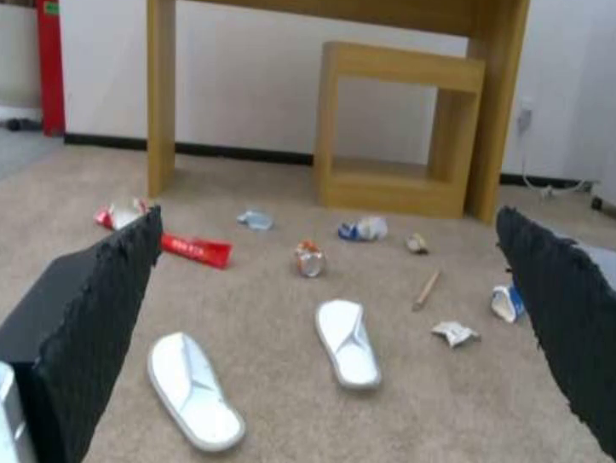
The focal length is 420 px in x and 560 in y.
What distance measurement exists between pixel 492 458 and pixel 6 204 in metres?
1.46

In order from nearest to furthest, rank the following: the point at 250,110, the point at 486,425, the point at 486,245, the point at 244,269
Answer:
the point at 486,425 → the point at 244,269 → the point at 486,245 → the point at 250,110

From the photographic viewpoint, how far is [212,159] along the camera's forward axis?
6.774ft

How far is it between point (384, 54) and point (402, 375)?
39.24 inches

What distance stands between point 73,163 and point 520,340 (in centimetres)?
174.5

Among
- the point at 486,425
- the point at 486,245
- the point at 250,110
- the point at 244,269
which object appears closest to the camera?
the point at 486,425

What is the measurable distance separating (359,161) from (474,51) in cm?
60.5

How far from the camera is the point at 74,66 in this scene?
6.338 ft

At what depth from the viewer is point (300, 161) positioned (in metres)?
2.16

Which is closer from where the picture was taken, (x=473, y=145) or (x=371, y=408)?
(x=371, y=408)

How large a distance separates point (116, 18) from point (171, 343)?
1611mm

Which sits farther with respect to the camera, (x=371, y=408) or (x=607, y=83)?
(x=607, y=83)

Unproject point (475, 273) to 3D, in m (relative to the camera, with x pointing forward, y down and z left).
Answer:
(1.268, 0.095, -0.512)

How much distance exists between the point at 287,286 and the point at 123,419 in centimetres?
50.0

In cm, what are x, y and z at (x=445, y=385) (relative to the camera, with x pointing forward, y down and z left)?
(80.9, 22.5, -26.7)

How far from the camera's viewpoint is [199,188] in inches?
64.90

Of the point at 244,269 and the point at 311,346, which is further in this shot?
the point at 244,269

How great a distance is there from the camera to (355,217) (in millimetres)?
1547

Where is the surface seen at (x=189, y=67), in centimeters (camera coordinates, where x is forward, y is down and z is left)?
(201.0, -60.7, 58.6)

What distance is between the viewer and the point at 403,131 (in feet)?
7.18

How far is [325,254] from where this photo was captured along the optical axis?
1259 mm

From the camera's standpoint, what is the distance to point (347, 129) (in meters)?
2.15

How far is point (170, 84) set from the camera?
167.8 centimetres
